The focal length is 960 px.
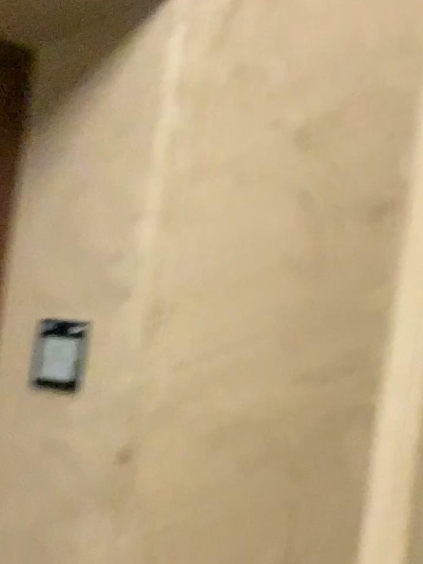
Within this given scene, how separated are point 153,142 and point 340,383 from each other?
1.03 m

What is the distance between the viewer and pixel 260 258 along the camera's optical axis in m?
2.93

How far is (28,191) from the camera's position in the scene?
2995 mm

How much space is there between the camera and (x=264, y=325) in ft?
9.64

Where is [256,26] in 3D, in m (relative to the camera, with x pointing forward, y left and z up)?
(2.92, -0.13, 0.76)

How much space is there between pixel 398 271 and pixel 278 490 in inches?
32.8

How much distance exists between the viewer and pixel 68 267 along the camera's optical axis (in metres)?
2.82

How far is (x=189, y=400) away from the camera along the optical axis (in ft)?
9.05

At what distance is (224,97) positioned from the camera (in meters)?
2.85

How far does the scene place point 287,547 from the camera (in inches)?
118

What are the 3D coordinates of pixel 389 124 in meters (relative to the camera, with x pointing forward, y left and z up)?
(3.25, -0.60, 0.52)

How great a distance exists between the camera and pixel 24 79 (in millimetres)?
3074

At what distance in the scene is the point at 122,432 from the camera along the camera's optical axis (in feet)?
8.61

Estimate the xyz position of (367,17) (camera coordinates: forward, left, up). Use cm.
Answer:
(321, -51, 86)
